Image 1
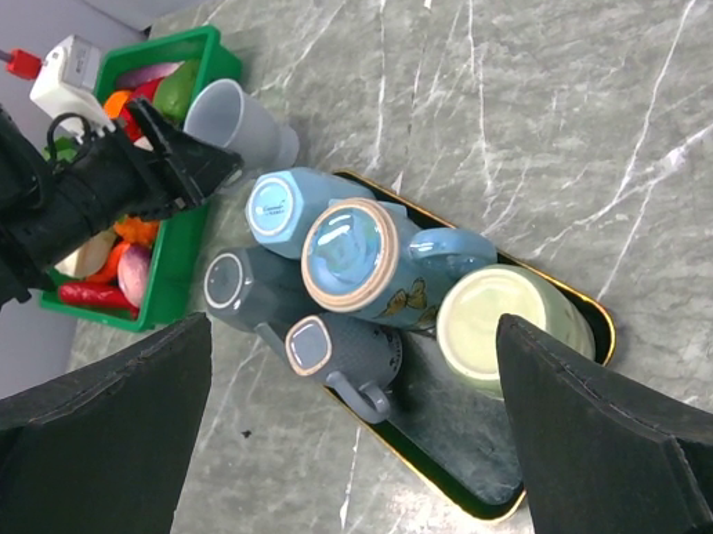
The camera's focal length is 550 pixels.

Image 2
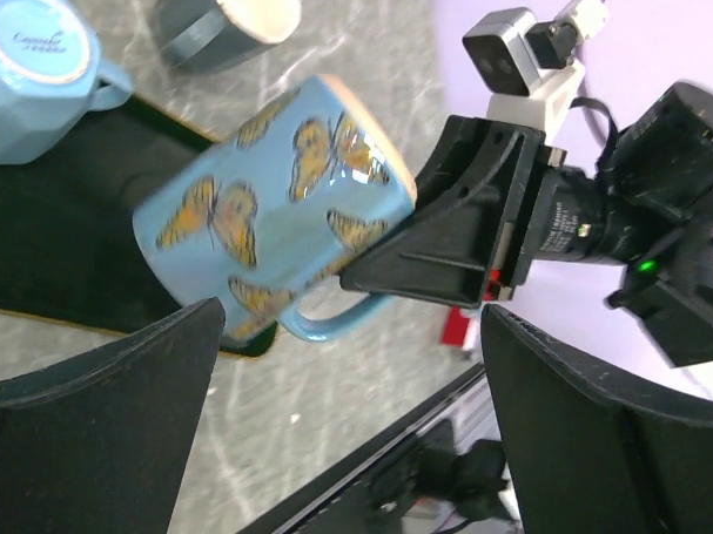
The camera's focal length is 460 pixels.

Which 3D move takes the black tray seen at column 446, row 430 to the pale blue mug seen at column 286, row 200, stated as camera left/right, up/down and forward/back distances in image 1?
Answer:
left: 13 centimeters, up: 18 centimeters and back: 1 centimeter
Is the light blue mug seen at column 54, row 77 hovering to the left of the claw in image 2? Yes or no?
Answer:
yes
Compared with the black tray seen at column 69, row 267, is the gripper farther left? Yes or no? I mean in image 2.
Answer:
no
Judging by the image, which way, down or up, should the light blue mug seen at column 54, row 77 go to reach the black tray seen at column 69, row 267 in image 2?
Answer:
down
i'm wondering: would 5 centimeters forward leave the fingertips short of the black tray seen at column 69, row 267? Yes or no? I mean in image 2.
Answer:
yes
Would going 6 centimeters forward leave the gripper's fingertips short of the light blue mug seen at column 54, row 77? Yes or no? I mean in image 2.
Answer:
yes
